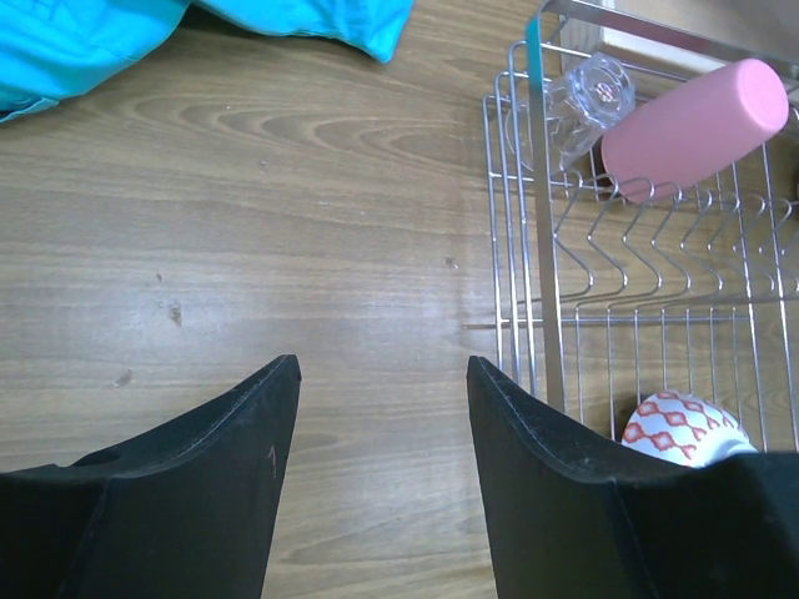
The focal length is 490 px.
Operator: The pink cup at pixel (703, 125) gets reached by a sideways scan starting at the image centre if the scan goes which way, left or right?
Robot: right
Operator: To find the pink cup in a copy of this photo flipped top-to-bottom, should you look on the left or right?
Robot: right
